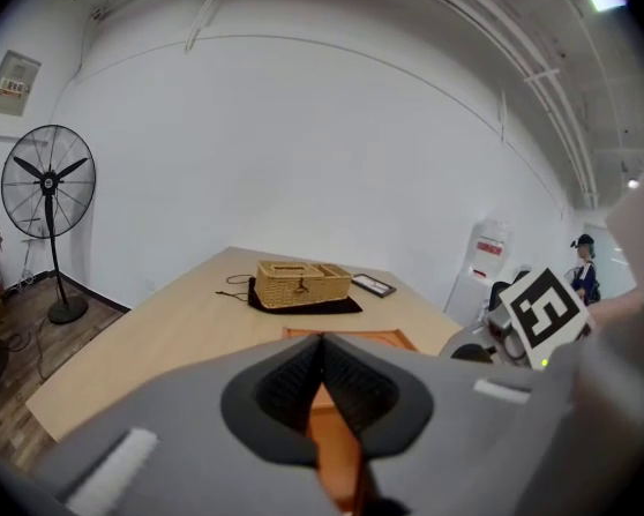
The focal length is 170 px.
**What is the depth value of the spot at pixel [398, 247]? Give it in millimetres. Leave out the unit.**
1046

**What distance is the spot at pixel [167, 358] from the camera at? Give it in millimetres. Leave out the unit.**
215

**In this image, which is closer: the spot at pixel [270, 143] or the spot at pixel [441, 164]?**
spot at pixel [270, 143]

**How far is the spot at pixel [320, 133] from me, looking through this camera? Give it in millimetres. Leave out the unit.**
799

